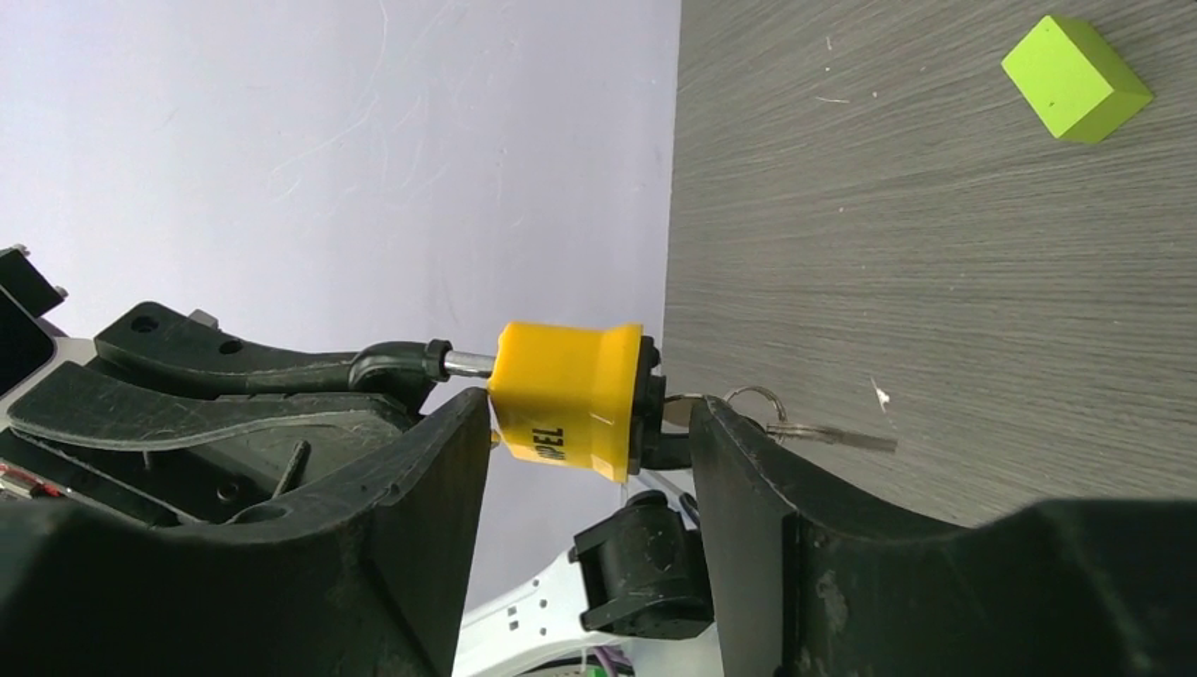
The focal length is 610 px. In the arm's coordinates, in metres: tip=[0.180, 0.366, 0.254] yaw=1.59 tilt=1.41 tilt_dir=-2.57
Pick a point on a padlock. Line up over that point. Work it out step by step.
Padlock: pixel (565, 395)
Where the gripper would land: (589, 409)
Error right in the picture ≈ 0.012 m (measured parallel to the ground, though from here the point appears left of the landing spot)
Error up in the picture ≈ 0.003 m
Picture right, in the arm's axes = (cos(yaw), sin(yaw)) = (cos(1.59), sin(1.59)) = (-0.019, 1.000)
Picture up, in the arm's axes = (-sin(yaw), cos(yaw)) = (-1.000, -0.019)
Move = error right · picture right + error up · picture up = 0.012 · (-0.019, 1.000) + 0.003 · (-1.000, -0.019) = (-0.003, 0.012) m
Goal = tip + move = (0.180, 0.366) + (-0.003, 0.012) = (0.177, 0.378) m
Length of the move = √((-0.003)² + 0.012²) = 0.012 m
Lined up to begin with (within 0.02 m)? 0.012 < 0.02, so yes
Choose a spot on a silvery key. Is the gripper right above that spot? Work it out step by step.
Silvery key: pixel (836, 437)
Where the gripper would land: (589, 409)
Error right in the picture ≈ -0.194 m (measured parallel to the ground, though from here the point appears right of the landing spot)
Error up in the picture ≈ -0.015 m
Picture right, in the arm's axes = (cos(yaw), sin(yaw)) = (cos(1.59), sin(1.59)) = (-0.019, 1.000)
Picture up, in the arm's axes = (-sin(yaw), cos(yaw)) = (-1.000, -0.019)
Move = error right · picture right + error up · picture up = -0.194 · (-0.019, 1.000) + (-0.015) · (-1.000, -0.019) = (0.019, -0.194) m
Goal = tip + move = (0.180, 0.366) + (0.019, -0.194) = (0.199, 0.172) m
Length of the move = √(0.019² + (-0.194)²) = 0.195 m
Lined up (within 0.02 m)? 0.195 ≥ 0.02, so no
